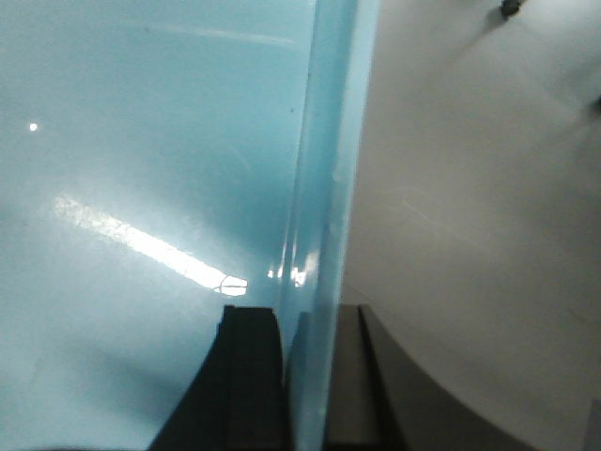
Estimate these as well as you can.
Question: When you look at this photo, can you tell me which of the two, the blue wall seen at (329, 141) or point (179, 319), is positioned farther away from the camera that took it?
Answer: My answer is point (179, 319).

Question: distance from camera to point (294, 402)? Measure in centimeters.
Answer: It's roughly 8.1 centimeters from the lens.

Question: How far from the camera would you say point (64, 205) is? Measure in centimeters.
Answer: I'd say 19.1 centimeters.

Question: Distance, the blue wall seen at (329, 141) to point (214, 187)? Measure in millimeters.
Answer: Roughly 68 millimeters in a straight line.

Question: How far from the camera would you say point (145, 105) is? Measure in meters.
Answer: Depth: 0.190 meters.

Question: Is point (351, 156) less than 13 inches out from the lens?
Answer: yes

